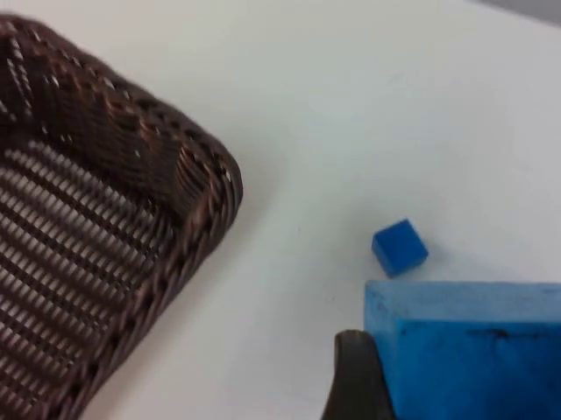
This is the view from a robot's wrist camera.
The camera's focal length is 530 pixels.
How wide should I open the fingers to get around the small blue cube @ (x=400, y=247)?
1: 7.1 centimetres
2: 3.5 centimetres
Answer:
2: 3.5 centimetres
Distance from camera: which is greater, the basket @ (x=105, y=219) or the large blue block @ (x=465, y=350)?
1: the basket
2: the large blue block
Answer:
1: the basket
